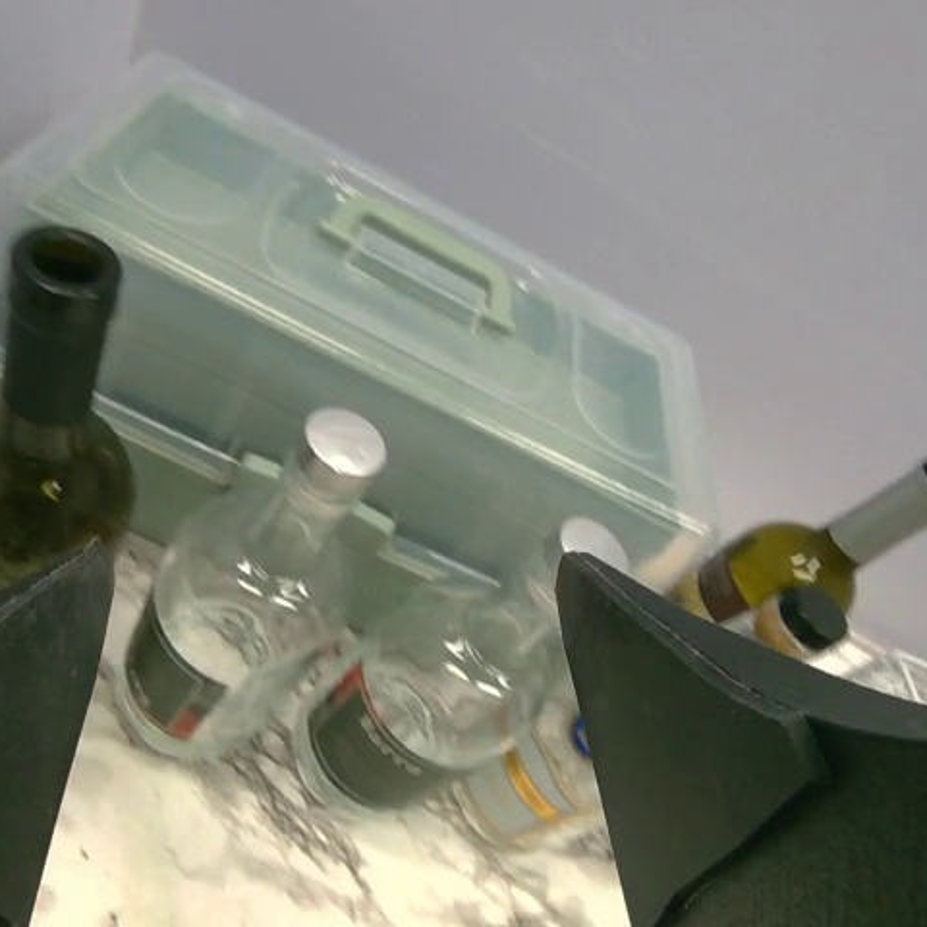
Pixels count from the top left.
Query: More than 1.3 cm wide: is that true of the silver cap at (342, 454)?
Result: Yes
Query: Between the amber wine bottle at (28, 477) and the silver cap at (342, 454), how far is it? Use a full sentence.
Result: The actual distance between the silver cap at (342, 454) and the amber wine bottle at (28, 477) is close to 10.9 cm.
Query: What is the distance between the camera and the silver cap at (342, 454)? Use a full sentence.
Result: In camera coordinates, the silver cap at (342, 454) has a depth of 28.2 cm.
